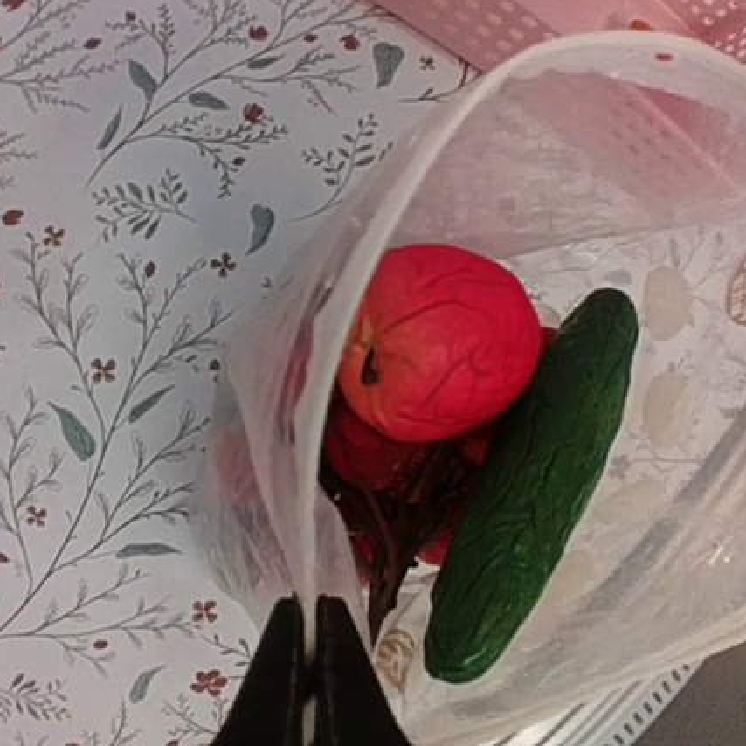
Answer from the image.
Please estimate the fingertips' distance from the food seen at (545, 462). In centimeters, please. 10.0cm from the fingertips.
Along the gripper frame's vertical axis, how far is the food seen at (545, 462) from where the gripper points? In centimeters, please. Go 2.2cm down.
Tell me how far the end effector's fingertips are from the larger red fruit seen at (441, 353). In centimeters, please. Close to 8.9cm.
